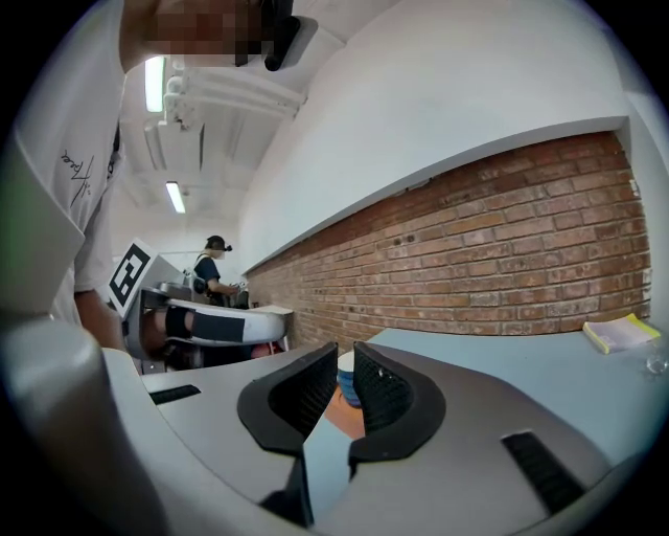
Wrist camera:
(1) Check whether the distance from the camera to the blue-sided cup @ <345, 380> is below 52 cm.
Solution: yes
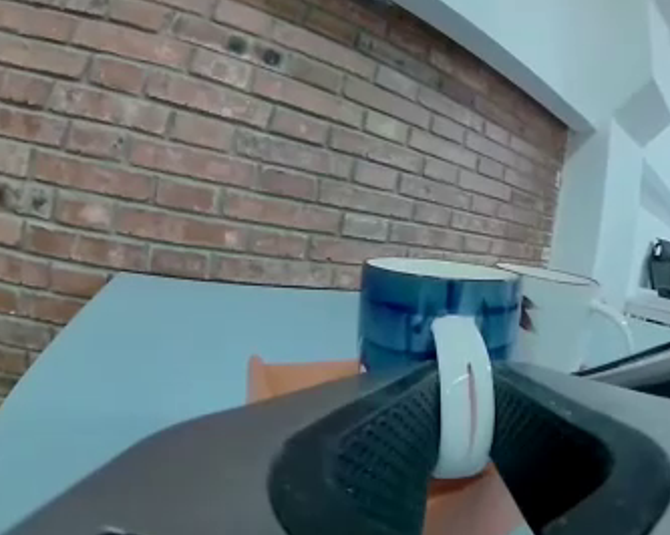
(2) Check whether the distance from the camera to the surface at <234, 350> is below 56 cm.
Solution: yes
